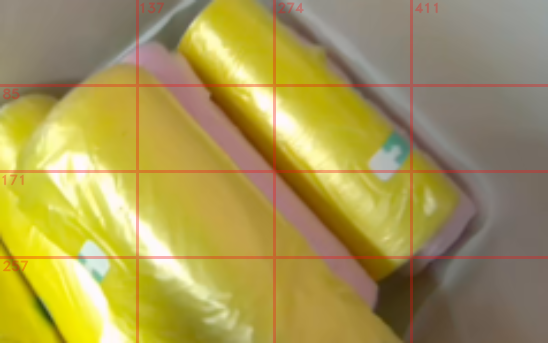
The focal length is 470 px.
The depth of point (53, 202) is 14.0 cm.
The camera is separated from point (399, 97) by 24.9 cm.
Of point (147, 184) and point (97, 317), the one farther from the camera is point (97, 317).
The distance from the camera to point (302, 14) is 25.1 cm.
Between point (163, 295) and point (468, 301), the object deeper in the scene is point (468, 301).
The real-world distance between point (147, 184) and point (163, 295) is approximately 3.0 cm.
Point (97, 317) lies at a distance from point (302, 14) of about 17.1 cm.
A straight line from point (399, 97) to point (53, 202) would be 17.6 cm long.
